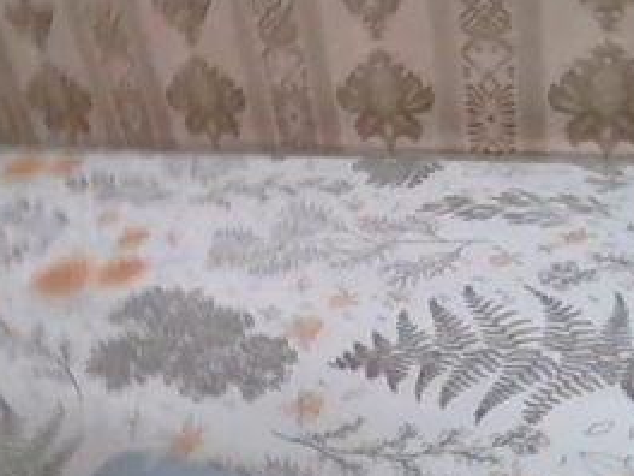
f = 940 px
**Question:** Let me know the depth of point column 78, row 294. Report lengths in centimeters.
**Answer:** 57.1

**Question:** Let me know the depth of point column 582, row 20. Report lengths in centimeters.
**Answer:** 59.0

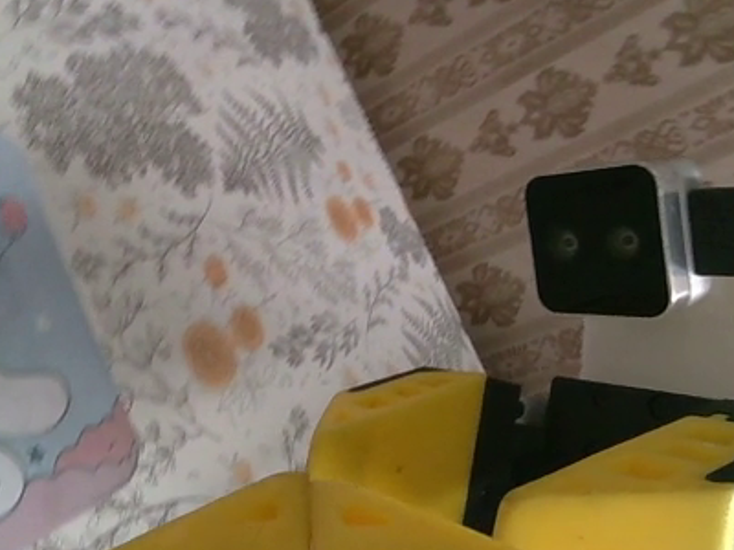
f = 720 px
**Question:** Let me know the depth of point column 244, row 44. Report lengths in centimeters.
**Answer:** 55.6

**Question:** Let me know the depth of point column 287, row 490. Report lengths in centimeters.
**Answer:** 8.6

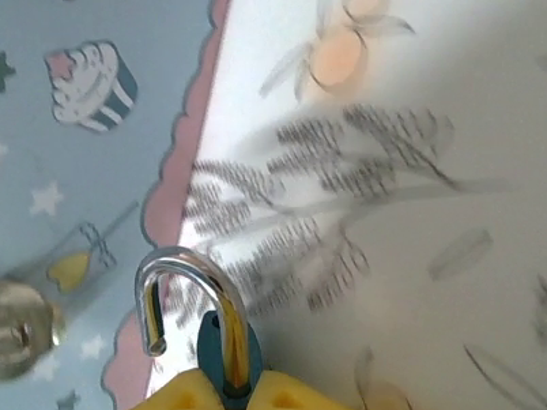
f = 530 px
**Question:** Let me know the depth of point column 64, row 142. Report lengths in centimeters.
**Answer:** 9.6

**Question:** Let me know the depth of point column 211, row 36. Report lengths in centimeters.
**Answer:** 11.1

